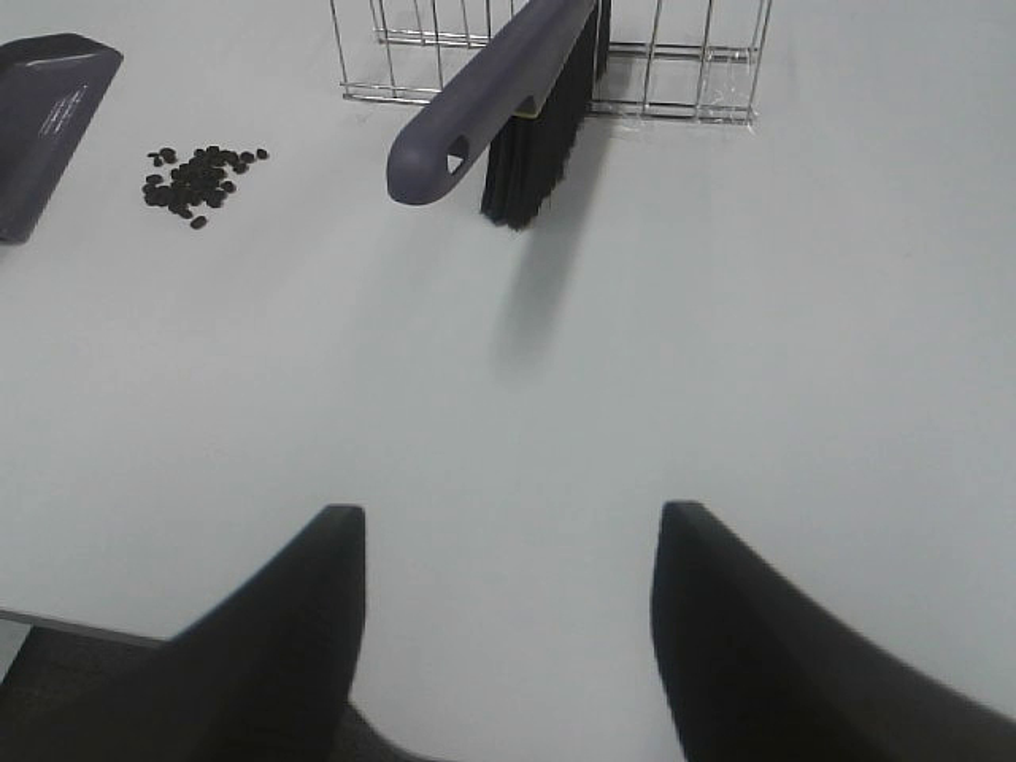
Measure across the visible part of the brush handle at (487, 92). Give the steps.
Physical size ≈ 3.0 cm
Edges: (463, 68), (510, 115)
Apparent size = √((510 - 463)² + (115 - 68)²) = 66 px
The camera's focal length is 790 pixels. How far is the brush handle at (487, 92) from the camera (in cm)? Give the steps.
Depth = focal length · physical size / apparent size = 790 · 3.0 / 66 = 35.9 cm
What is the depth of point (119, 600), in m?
0.362
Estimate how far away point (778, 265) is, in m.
0.472
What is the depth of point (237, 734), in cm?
6.5
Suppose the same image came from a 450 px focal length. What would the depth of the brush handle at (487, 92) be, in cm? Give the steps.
Depth = focal length · physical size / apparent size = 450 · 3.0 / 66 = 20.5 cm
